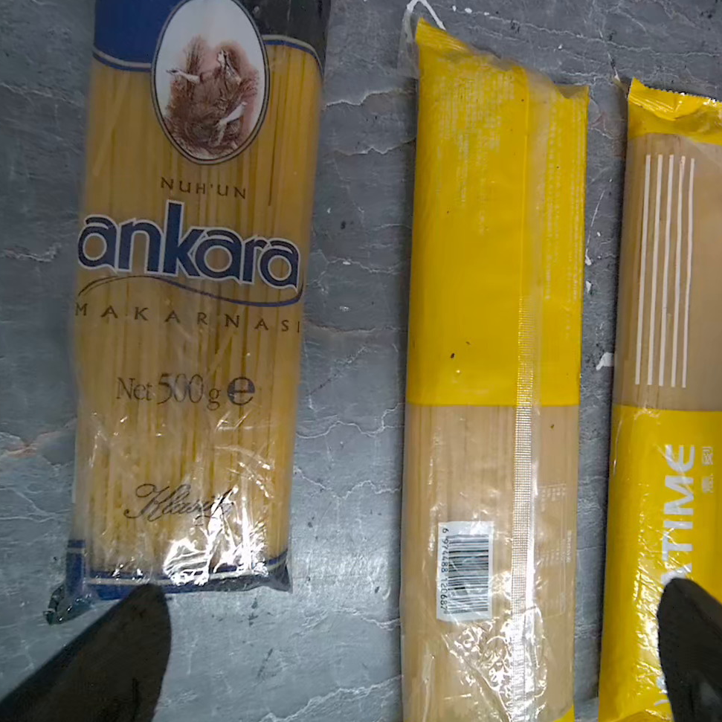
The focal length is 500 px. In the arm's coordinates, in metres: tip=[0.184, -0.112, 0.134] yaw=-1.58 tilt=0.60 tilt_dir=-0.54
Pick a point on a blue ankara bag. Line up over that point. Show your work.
Blue ankara bag: pixel (191, 279)
Going straight down, the gripper lands at: (313, 474)
Gap right in the picture ≈ -0.047 m
Gap up in the picture ≈ 0.072 m
Picture right, in the arm's axes = (cos(yaw), sin(yaw)) = (cos(-1.58), sin(-1.58)) = (-0.009, -1.000)
Picture up, in the arm's axes = (-sin(yaw), cos(yaw)) = (1.000, -0.009)
Move = gap right · picture right + gap up · picture up = -0.047 · (-0.009, -1.000) + 0.072 · (1.000, -0.009) = (0.072, 0.046) m
Target = tip + move = (0.184, -0.112) + (0.072, 0.046) = (0.256, -0.066) m
Length of the move = √(0.072² + 0.046²) = 0.085 m
Lined up to begin with (within 0.02 m)? 0.085 ≥ 0.02, so no
